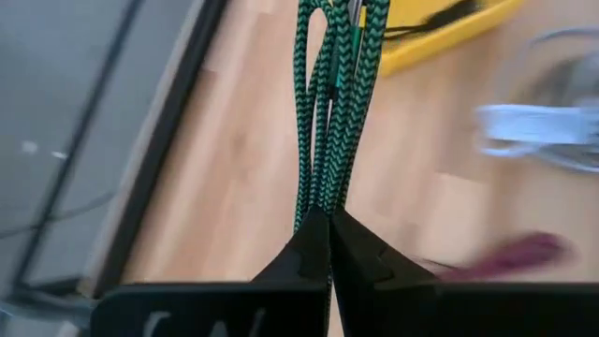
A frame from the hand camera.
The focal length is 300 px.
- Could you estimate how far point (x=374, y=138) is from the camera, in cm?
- Roughly 28.0 cm from the viewpoint.
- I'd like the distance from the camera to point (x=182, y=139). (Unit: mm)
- Point (x=182, y=139) sits about 308 mm away.
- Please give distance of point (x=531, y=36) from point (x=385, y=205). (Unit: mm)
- roughly 206 mm
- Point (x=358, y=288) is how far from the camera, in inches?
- I'd estimate 2.7 in.
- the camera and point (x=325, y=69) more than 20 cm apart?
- no
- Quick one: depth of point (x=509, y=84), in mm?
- Its depth is about 271 mm.
